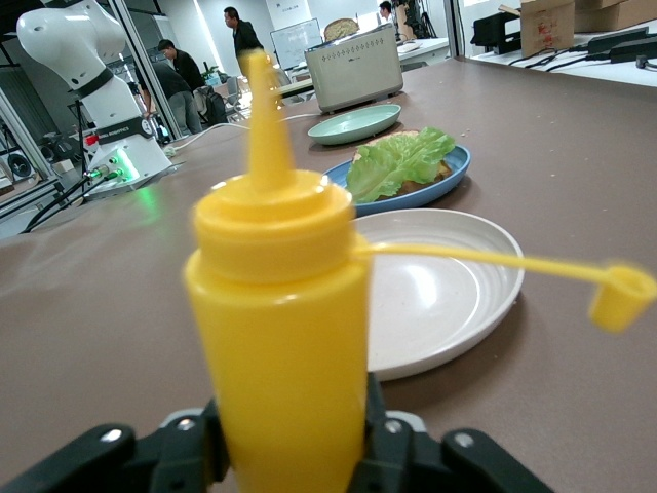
Question: So how far is the upright yellow squeeze bottle at <281, 308> from pixel <582, 93>?
Answer: approx. 74.5 centimeters

Question: Not the pixel distance, the real one: how far is pixel <553, 86> from pixel <376, 472>?
Answer: approx. 83.8 centimeters

Question: Let me know the depth of the upright yellow squeeze bottle at <281, 308>.
Answer: approx. 8.3 centimeters

Question: For this photo, is pixel <376, 472> or pixel <582, 93> closer to the camera?
Answer: pixel <376, 472>

Question: Please determine how far apart pixel <355, 341> and pixel <625, 213> are.
Answer: approx. 32.0 centimeters

Question: Find the distance between pixel <625, 213> and the camera.
Answer: approx. 31.4 centimeters

Question: Work out how far pixel <484, 243> is from pixel <235, 290>.
Answer: approx. 25.8 centimeters

Question: Check the photo: how much farther is pixel <553, 86> than pixel <235, 290>?
Answer: approx. 64.9 centimeters

